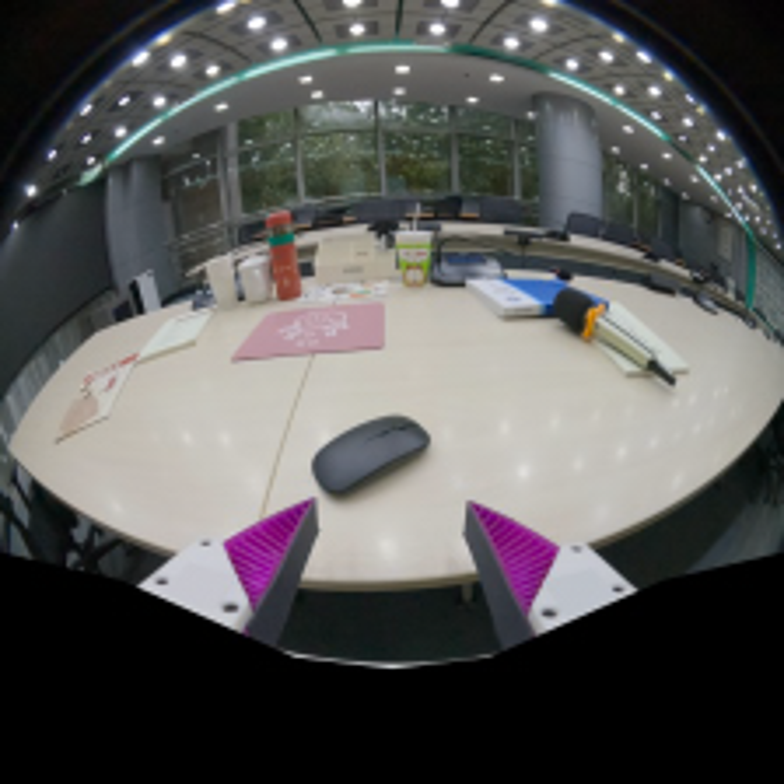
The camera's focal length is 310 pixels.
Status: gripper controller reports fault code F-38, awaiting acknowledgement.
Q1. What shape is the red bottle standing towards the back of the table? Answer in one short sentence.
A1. It is a tall, narrow cylinder.

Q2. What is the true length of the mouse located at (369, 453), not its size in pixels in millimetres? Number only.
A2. 106

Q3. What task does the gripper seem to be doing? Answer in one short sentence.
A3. It seems to be approaching a computer mouse on the table to pick it up.

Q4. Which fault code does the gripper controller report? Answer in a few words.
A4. F-38

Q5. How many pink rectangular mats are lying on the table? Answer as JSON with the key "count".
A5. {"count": 1}

